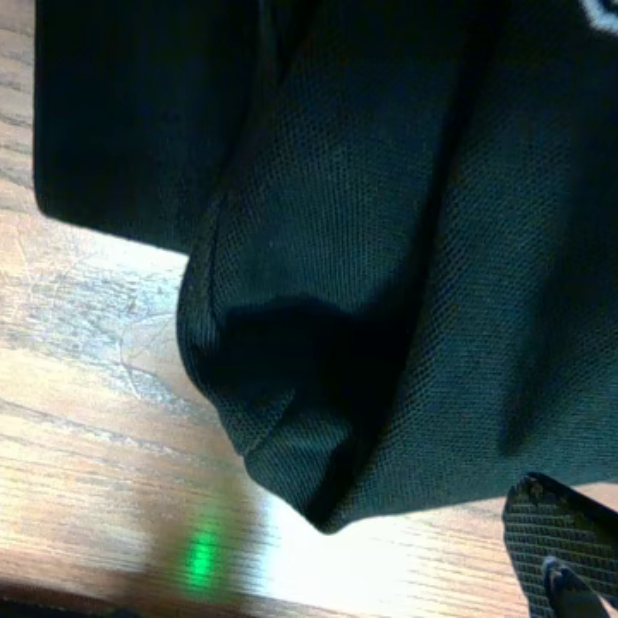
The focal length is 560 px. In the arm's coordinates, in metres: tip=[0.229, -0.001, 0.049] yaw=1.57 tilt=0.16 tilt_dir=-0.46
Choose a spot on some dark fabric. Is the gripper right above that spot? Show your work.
Dark fabric: pixel (486, 220)
Where the gripper would land: (253, 360)
Error right in the picture ≈ 0.045 m
Error up in the picture ≈ 0.035 m
Picture right, in the arm's axes = (cos(yaw), sin(yaw)) = (cos(1.57), sin(1.57)) = (0.001, 1.000)
Picture up, in the arm's axes = (-sin(yaw), cos(yaw)) = (-1.000, 0.001)
Move = error right × picture right + error up × picture up = 0.045 × (0.001, 1.000) + 0.035 × (-1.000, 0.001) = (-0.035, 0.045) m
Target = tip + move = (0.229, -0.001) + (-0.035, 0.045) = (0.194, 0.044) m
Distance to move = √((-0.035)² + 0.045²) = 0.057 m
Lined up (within 0.02 m)? 0.057 ≥ 0.02, so no
